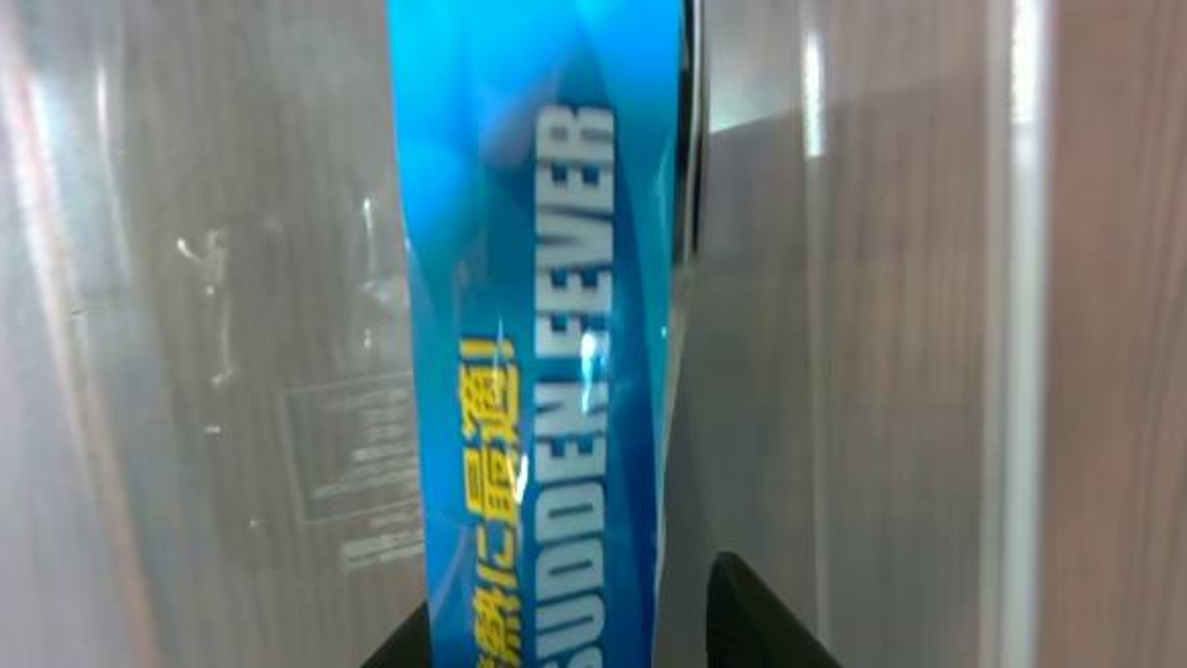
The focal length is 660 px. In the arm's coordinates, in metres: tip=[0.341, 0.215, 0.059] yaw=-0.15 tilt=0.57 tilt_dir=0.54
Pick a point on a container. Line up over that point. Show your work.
Container: at (200, 306)
Where the gripper would land: (473, 488)
Offset right in the image ≈ -0.055 m
Offset up in the image ≈ 0.042 m
Image right, in the arm's axes = (cos(yaw), sin(yaw)) = (cos(-0.15), sin(-0.15)) = (0.989, -0.149)
Image up, in the arm's axes = (-sin(yaw), cos(yaw)) = (0.149, 0.989)
Move = offset right · image right + offset up · image up = -0.055 · (0.989, -0.149) + 0.042 · (0.149, 0.989) = (-0.048, 0.050) m
Target = tip + move = (0.341, 0.215) + (-0.048, 0.050) = (0.293, 0.265) m
Length of the move = √((-0.048)² + 0.050²) = 0.069 m
Lined up already (within 0.02 m)? 0.069 ≥ 0.02, so no
